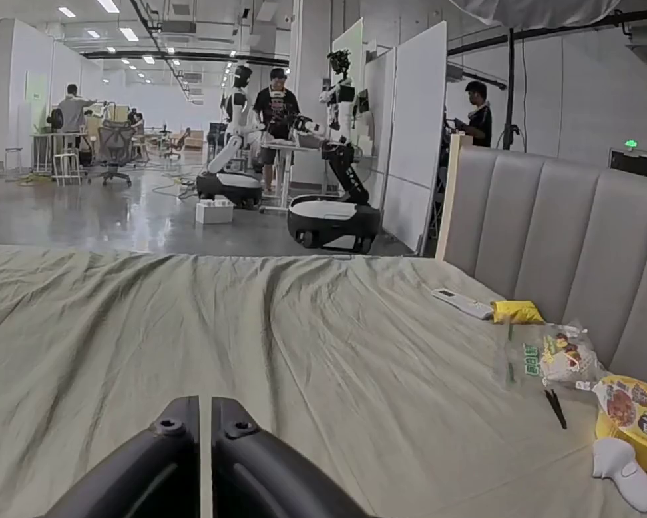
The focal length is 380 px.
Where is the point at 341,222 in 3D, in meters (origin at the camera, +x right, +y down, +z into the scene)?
(0.139, -0.266, 2.804)

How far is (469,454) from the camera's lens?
1.339 ft

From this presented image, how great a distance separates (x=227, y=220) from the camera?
3359mm

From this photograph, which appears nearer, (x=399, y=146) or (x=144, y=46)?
(x=399, y=146)

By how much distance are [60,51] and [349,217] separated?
699.0cm

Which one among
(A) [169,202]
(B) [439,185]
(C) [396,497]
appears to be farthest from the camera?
(A) [169,202]

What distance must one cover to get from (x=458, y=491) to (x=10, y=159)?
7382mm

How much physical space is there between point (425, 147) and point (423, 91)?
44.8 cm

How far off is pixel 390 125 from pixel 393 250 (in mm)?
1253

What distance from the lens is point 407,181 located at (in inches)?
123.22

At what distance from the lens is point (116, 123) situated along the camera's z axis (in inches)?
167.59

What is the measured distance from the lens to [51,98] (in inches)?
220.37

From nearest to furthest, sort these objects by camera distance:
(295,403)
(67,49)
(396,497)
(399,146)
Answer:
(396,497) < (295,403) < (399,146) < (67,49)

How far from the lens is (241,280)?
811 mm

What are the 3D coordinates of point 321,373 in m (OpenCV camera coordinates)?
(0.002, 0.161, 0.527)

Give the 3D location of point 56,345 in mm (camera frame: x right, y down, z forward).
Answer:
(-369, 132, 434)

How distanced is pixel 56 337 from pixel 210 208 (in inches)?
113.49

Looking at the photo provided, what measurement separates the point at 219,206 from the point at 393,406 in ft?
9.957

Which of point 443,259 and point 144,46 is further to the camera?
point 144,46

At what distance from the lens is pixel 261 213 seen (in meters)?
3.858

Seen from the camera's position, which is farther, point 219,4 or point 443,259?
point 219,4

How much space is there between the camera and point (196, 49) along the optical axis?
6.650m

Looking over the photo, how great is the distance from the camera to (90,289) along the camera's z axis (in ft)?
2.043
